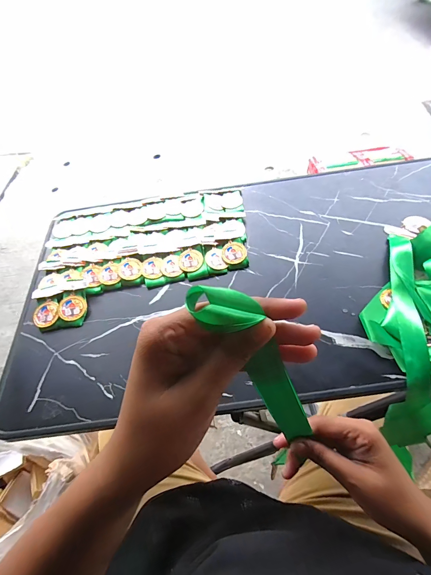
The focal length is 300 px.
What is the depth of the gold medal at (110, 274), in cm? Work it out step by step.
Edges: (110, 261), (110, 285)
Actual size ≈ 3.7 cm
Size in pixels = 285 − 261 = 24 px
Distance = focal length × actual size / size in pixels = 300 × 3.7 / 24 = 46.2 cm
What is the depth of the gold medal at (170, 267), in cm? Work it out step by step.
Edges: (171, 254), (171, 277)
Actual size ≈ 3.6 cm
Size in pixels = 277 − 254 = 23 px
Distance = focal length × actual size / size in pixels = 300 × 3.6 / 23 = 47.0 cm
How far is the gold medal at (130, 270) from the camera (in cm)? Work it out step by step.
Edges: (118, 269), (142, 269)
Actual size ≈ 3.6 cm
Size in pixels = 142 − 118 = 24 px
Distance = focal length × actual size / size in pixels = 300 × 3.6 / 24 = 45.0 cm
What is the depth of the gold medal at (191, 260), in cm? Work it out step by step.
Edges: (178, 261), (203, 261)
Actual size ≈ 3.8 cm
Size in pixels = 203 − 178 = 25 px
Distance = focal length × actual size / size in pixels = 300 × 3.8 / 25 = 45.6 cm
